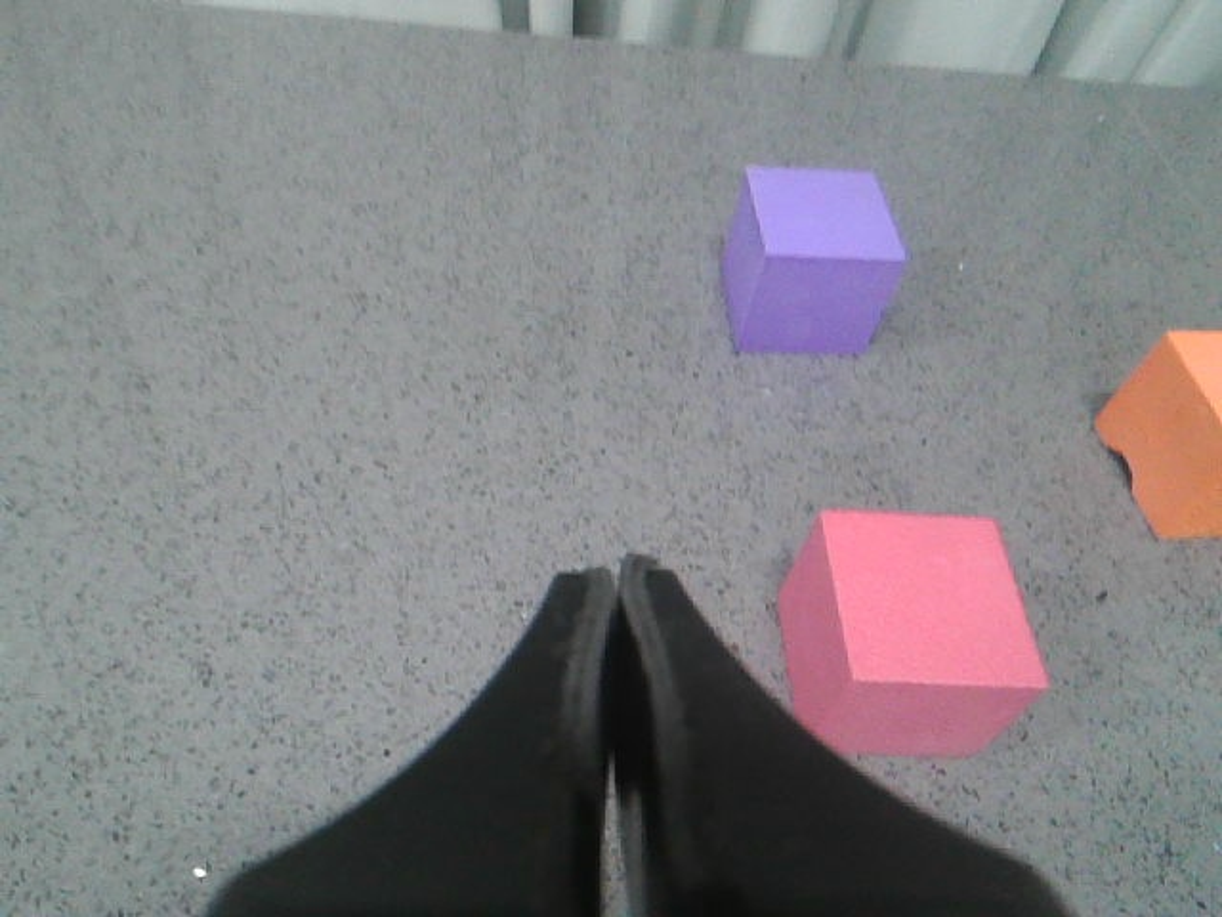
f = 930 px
Suppose the image is cut down the middle and the two halves trade places. Would the pink-red block near (909, 640) then sit in the left-hand half? Return JSON. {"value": "yes"}
Which thirds line would the purple block near (812, 266) have to cross the centre of the frame to reach: left or right? Return JSON. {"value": "left"}
To get the pink-red block near (909, 640) out of the picture by the longest sideways route, do I slide it right or left? Return JSON. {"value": "left"}
